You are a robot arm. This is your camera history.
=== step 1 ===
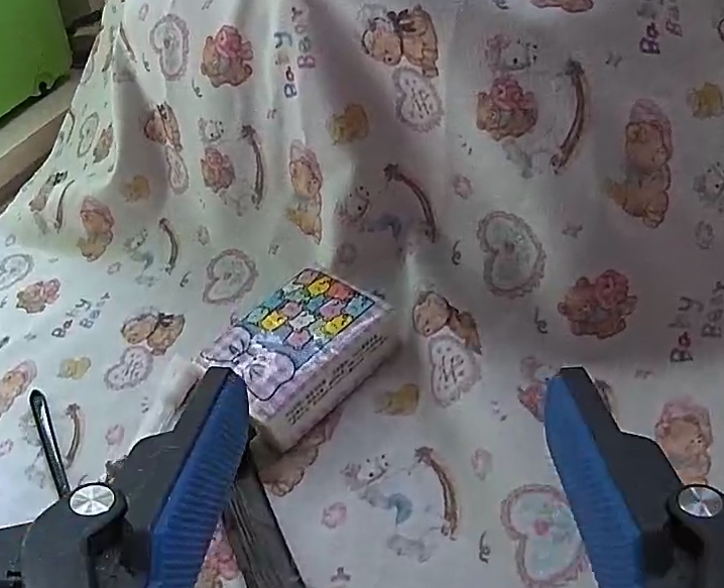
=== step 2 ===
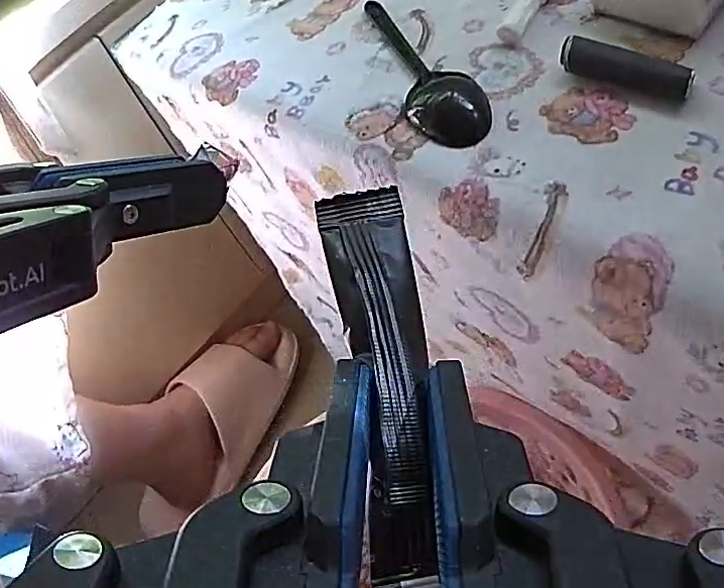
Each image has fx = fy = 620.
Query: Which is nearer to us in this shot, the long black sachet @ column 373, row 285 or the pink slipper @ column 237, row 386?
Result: the long black sachet
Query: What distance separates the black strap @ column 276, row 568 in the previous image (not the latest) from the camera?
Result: The camera is 201mm from the black strap @ column 276, row 568 in the previous image (not the latest).
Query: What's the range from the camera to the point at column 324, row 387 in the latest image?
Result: I'd estimate 661mm.
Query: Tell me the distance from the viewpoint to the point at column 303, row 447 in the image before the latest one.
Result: It's 243mm away.
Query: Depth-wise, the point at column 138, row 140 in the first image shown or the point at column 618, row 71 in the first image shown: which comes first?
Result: Closer: the point at column 618, row 71 in the first image shown
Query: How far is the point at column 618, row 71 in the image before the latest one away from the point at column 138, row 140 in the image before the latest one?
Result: Roughly 264mm in a straight line.
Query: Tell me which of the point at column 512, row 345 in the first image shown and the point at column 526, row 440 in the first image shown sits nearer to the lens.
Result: Should be the point at column 526, row 440 in the first image shown.
